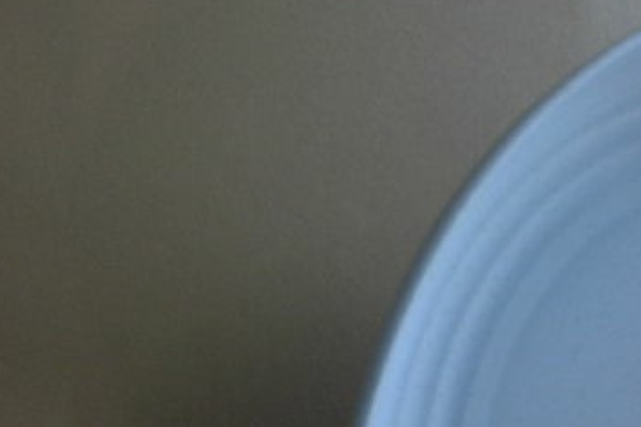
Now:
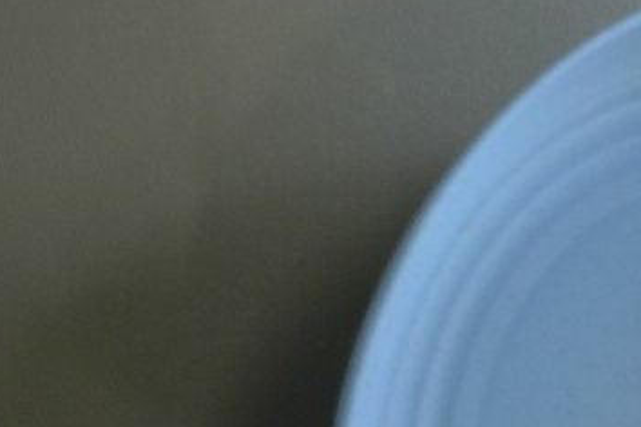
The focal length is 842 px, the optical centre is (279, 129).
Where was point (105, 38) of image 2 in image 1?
[123, 190]
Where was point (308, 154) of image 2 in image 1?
[294, 286]
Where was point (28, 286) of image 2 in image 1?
[56, 410]
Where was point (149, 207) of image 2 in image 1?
[159, 337]
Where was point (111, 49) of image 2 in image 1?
[127, 199]
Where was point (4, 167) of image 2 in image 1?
[36, 306]
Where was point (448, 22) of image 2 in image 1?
[412, 166]
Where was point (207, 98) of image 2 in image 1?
[209, 239]
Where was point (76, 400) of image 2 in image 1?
out of view
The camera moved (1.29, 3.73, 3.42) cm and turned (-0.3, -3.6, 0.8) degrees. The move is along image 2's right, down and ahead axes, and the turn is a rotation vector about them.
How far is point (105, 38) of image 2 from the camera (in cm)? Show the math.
In image 1: (123, 190)
Lens distortion: small
Without the rotation = (123, 190) rotated by (0.3, 3.6, -0.8) degrees = (178, 187)
Shift in y = 187 - 38 = 149 px
Pixels from centre = 187 - 129 = 58 px
Depth = (focal length * move down - pixels from centre * move ahead) / shift = (842 * 3.73 - 58 * 3.42) / 149 = (3140.66 - 198.36) / 149 = 2942.3 / 149 = 19.7 cm
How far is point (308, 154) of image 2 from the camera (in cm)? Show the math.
In image 1: (294, 286)
Lens distortion: small
Without the rotation = (294, 286) rotated by (0.3, 3.6, -0.8) degrees = (349, 281)
Shift in y = 281 - 154 = 127 px
Pixels from centre = 281 - 129 = 152 px
Depth = (focal length * move down - pixels from centre * move ahead) / shift = (842 * 3.73 - 152 * 3.42) / 127 = (3140.66 - 519.84) / 127 = 2620.82 / 127 = 20.6 cm
